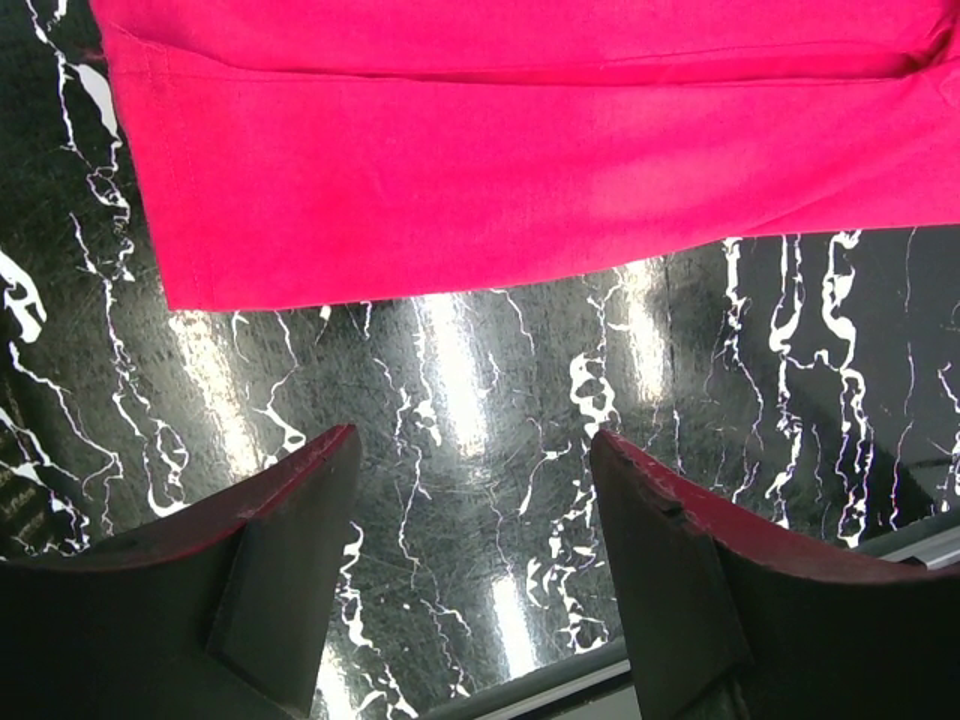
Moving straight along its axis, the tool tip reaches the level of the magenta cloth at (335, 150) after 15 centimeters.
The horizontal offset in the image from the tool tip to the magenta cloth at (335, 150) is 6 centimeters left.
